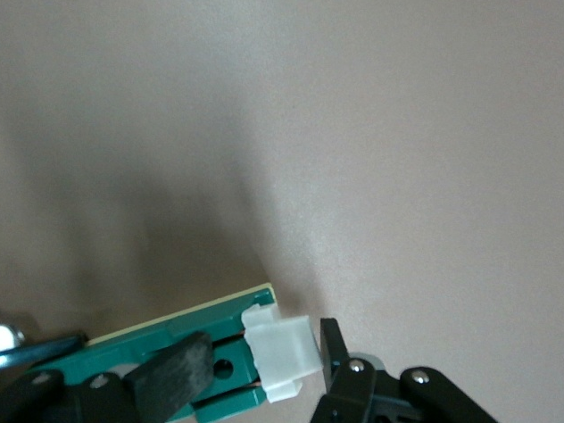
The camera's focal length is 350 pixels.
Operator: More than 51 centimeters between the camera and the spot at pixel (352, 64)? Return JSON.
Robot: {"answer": false}
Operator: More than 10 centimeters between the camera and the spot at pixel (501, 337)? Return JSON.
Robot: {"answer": true}
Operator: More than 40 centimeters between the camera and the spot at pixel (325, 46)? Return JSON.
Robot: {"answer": false}
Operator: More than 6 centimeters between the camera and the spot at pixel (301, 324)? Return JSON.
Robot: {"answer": true}
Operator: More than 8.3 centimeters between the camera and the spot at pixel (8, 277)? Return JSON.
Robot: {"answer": true}
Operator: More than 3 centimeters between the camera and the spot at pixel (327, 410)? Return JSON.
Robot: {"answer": true}
